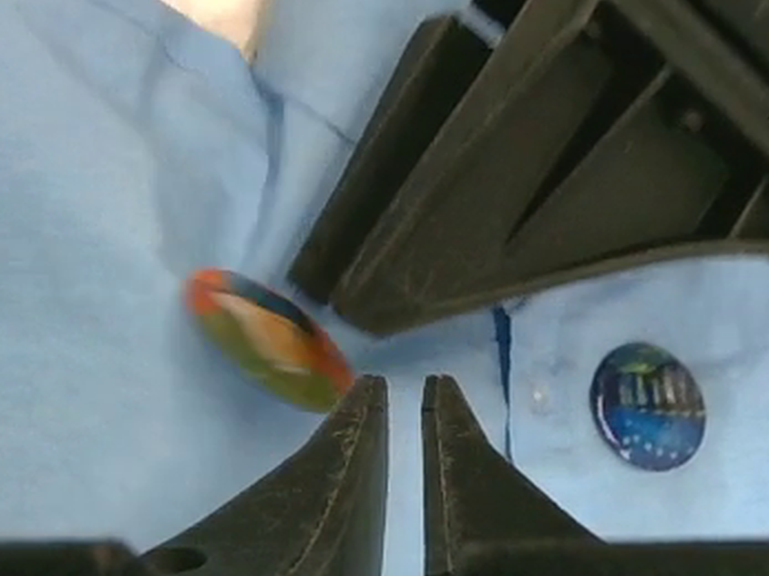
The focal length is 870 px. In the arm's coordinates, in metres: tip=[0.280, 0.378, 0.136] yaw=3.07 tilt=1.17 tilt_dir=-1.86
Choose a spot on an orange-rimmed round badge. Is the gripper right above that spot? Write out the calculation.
Orange-rimmed round badge: pixel (249, 322)
Going straight down, the gripper lands at: (252, 437)
Error right in the image ≈ -0.008 m
Error up in the image ≈ 0.027 m
Image right, in the arm's axes = (cos(yaw), sin(yaw)) = (cos(3.07), sin(3.07)) = (-0.997, 0.072)
Image up, in the arm's axes = (-sin(yaw), cos(yaw)) = (-0.072, -0.997)
Move = error right × image right + error up × image up = -0.008 × (-0.997, 0.072) + 0.027 × (-0.072, -0.997) = (0.006, -0.027) m
Target = tip + move = (0.280, 0.378) + (0.006, -0.027) = (0.286, 0.351) m
Length of the move = √(0.006² + (-0.027)²) = 0.028 m
Lined up (within 0.02 m)? 0.028 ≥ 0.02, so no
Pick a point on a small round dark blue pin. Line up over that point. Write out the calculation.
Small round dark blue pin: pixel (648, 402)
Going straight down, the gripper lands at: (252, 437)
Error right in the image ≈ 0.127 m
Error up in the image ≈ 0.013 m
Image right, in the arm's axes = (cos(yaw), sin(yaw)) = (cos(3.07), sin(3.07)) = (-0.997, 0.072)
Image up, in the arm's axes = (-sin(yaw), cos(yaw)) = (-0.072, -0.997)
Move = error right × image right + error up × image up = 0.127 × (-0.997, 0.072) + 0.013 × (-0.072, -0.997) = (-0.128, -0.004) m
Target = tip + move = (0.280, 0.378) + (-0.128, -0.004) = (0.152, 0.374) m
Length of the move = √((-0.128)² + (-0.004)²) = 0.128 m
Lined up to begin with (within 0.02 m)? 0.128 ≥ 0.02, so no
